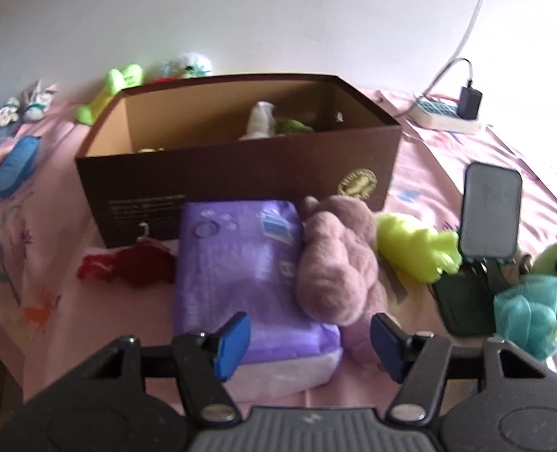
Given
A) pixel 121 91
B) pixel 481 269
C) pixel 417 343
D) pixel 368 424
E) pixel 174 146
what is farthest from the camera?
pixel 174 146

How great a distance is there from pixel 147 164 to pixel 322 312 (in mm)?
182

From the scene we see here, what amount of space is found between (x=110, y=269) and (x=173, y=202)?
0.273 feet

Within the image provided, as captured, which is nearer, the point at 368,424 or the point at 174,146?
the point at 368,424

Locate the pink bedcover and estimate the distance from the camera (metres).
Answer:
[456, 160], 0.484 metres

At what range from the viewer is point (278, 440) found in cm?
4.9

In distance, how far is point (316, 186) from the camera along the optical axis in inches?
12.19

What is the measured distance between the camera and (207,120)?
447mm

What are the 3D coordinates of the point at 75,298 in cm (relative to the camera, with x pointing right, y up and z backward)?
(-19.2, -6.4, -25.3)

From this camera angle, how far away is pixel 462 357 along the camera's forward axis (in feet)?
0.257

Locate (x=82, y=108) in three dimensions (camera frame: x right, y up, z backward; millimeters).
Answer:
(-416, 246, -554)

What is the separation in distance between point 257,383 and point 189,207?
5.97 inches

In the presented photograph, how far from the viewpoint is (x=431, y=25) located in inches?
24.73

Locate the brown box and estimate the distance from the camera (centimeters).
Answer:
(235, 168), 27.1 centimeters

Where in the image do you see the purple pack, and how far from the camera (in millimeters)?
(239, 273), 207 millimeters

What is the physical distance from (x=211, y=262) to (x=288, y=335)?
73 millimetres

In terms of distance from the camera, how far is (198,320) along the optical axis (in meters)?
0.182

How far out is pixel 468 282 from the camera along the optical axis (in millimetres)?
277

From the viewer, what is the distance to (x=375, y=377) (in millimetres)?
210
